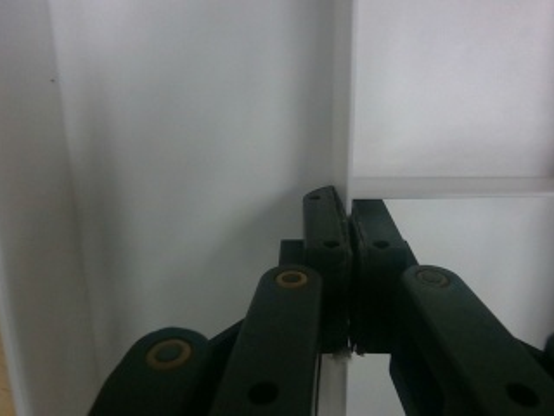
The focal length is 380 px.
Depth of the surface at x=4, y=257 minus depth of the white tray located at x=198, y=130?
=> around -2.7 centimetres
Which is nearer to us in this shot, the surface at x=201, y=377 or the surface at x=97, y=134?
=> the surface at x=201, y=377
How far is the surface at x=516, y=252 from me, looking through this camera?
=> around 15.3 centimetres
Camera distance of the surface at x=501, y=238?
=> around 15.1 centimetres
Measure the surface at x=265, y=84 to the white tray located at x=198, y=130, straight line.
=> around 3.0 centimetres
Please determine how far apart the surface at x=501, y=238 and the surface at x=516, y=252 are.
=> around 1.1 centimetres
